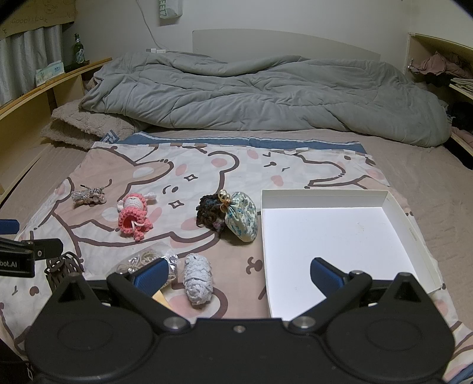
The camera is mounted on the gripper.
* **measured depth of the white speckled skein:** 31.1 centimeters
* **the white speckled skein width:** 4.3 centimeters
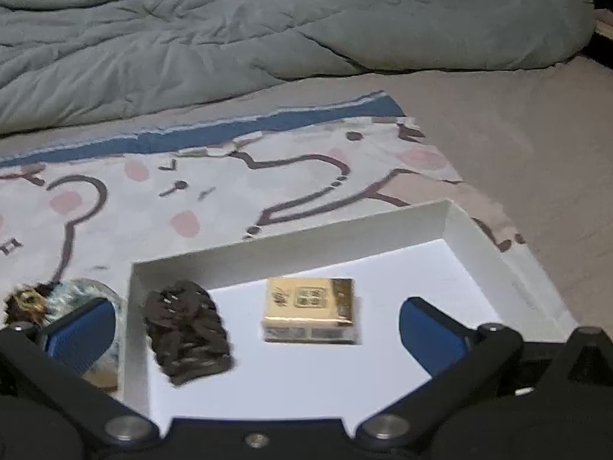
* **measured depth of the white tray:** 42.3 centimeters
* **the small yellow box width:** 7.2 centimeters
